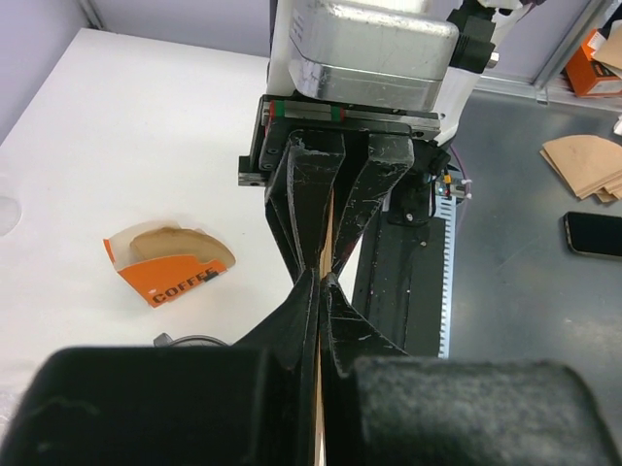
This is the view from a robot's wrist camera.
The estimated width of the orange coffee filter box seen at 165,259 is 14 cm.
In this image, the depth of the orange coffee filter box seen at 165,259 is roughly 51 cm.
